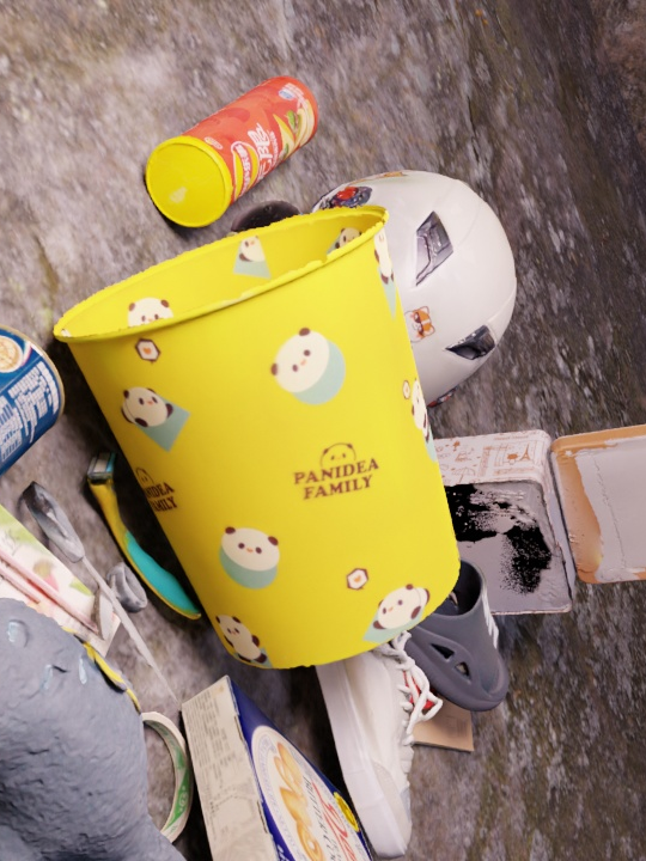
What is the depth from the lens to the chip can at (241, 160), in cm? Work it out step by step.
Edge pixels: (153, 203), (316, 101)
True size parallel to the image plane ≈ 16.4 cm
Size in pixels = √((316 - 153)² + (203 - 101)²) = 192 px
Focal length ≈ 1100 px
Distance from the camera = focal length · true size / size in pixels = 1100 · 16.4 / 192 = 94.0 cm
